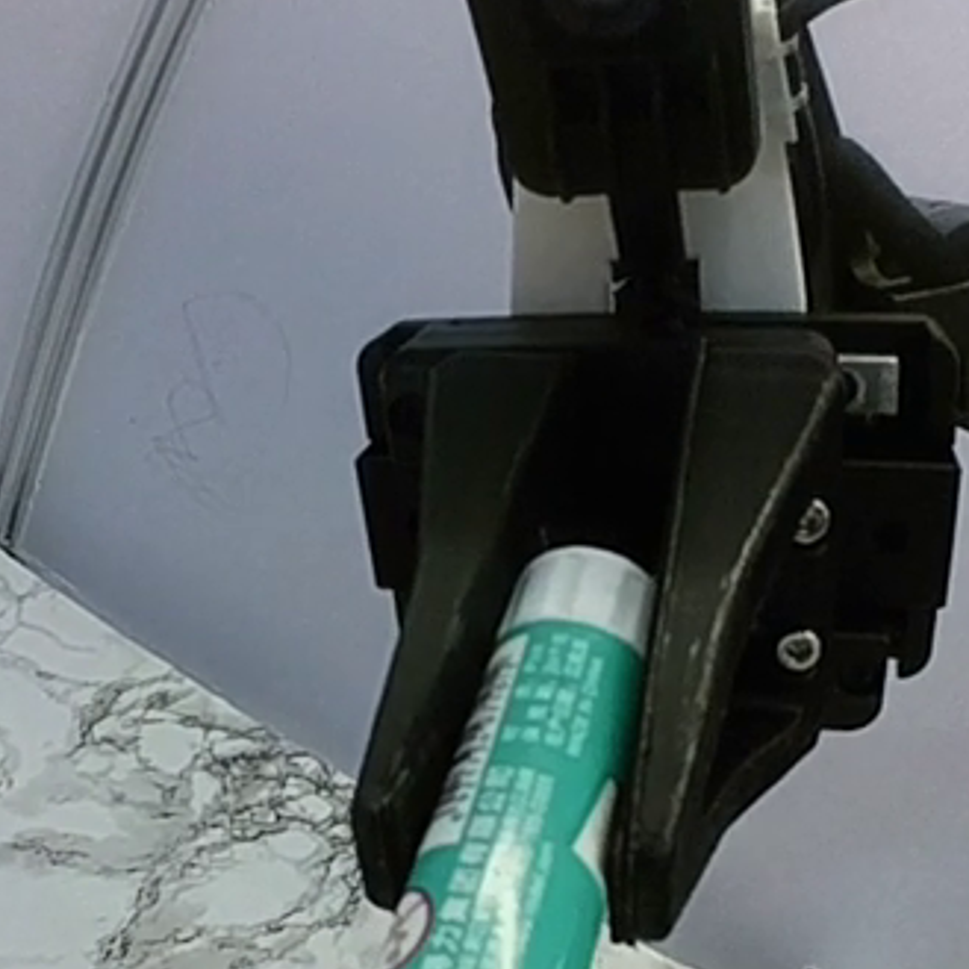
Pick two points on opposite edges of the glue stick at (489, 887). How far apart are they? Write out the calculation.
Physical size ≈ 1.8 cm
Opposite edges: (417, 863), (601, 924)
Size in pixels = √((601 − 417)² + (924 − 863)²) = 194 px
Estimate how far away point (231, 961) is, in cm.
45.3
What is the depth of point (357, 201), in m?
0.639
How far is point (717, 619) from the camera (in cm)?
10.5
